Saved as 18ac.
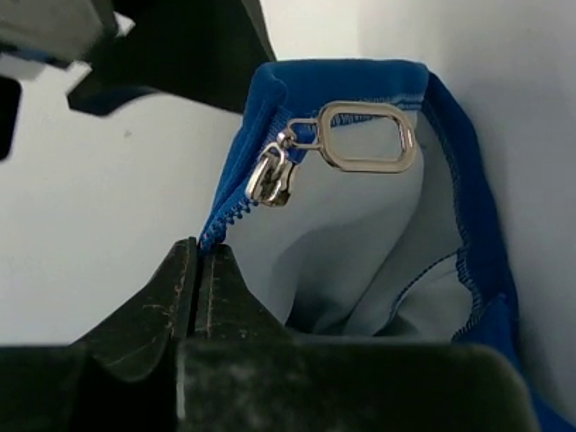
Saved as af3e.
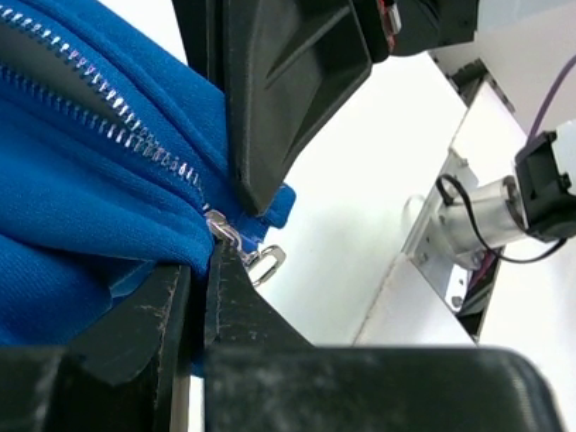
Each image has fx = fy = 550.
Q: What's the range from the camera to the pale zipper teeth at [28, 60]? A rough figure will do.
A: 12 centimeters
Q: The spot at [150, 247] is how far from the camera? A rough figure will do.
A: 12 centimeters
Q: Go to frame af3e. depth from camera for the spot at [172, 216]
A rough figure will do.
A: 12 centimeters
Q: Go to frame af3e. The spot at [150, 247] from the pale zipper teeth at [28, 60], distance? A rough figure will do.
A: 5 centimeters
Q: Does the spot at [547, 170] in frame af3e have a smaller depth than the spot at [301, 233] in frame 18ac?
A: nope
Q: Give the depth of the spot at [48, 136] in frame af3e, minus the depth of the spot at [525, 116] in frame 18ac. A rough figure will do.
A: -12 centimeters
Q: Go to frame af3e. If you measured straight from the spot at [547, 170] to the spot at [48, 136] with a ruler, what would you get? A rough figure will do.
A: 49 centimeters
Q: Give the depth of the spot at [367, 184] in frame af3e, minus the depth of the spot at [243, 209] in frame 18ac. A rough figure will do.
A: 43 centimeters
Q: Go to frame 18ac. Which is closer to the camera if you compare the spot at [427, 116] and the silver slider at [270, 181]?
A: the silver slider at [270, 181]
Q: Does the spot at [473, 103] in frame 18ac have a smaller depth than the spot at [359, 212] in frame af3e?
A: yep
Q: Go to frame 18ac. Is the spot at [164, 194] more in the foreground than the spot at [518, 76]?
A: nope
